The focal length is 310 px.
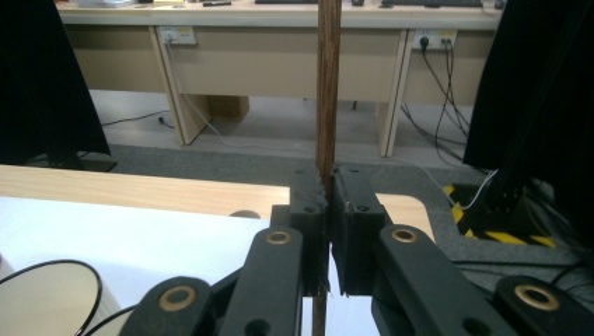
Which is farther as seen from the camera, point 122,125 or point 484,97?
point 122,125

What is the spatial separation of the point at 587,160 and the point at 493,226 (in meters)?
0.41

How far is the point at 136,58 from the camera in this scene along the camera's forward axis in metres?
1.61

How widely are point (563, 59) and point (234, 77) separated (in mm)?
1332

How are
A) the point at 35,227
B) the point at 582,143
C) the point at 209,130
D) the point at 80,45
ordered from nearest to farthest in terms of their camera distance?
the point at 35,227
the point at 582,143
the point at 80,45
the point at 209,130

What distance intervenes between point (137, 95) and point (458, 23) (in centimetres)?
239.1

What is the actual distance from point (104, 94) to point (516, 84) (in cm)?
288.1

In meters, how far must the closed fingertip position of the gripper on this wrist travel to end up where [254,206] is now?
0.34

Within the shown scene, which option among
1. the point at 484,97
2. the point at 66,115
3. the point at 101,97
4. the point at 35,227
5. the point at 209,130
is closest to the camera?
the point at 35,227

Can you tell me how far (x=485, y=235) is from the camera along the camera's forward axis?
1.23 meters

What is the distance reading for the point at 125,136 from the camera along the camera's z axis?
2.01 metres

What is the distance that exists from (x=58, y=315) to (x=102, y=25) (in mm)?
1739

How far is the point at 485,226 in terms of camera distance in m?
1.27

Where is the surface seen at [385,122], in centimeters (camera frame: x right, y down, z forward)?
(48.0, -24.8, 164.4)

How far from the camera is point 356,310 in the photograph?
287 mm

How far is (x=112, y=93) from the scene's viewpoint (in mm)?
2621

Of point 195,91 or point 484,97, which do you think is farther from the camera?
point 195,91

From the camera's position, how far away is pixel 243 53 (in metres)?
1.51

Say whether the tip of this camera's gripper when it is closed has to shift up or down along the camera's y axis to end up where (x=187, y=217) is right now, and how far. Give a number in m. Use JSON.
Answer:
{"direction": "down", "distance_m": 0.058}

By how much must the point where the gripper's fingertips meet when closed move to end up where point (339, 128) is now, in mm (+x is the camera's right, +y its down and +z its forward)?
(276, -275, 1919)

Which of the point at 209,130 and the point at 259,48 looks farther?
the point at 209,130

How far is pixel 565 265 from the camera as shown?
1111 millimetres

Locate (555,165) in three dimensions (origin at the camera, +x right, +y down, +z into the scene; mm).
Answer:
(992, -10, 1159)

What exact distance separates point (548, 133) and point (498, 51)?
1.138ft

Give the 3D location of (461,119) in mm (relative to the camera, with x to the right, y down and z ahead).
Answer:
(1085, -321, 1998)

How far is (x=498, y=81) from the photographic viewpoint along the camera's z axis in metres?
1.14

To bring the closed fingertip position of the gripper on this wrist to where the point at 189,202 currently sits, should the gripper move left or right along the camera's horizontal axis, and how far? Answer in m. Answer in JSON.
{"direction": "left", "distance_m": 0.167}
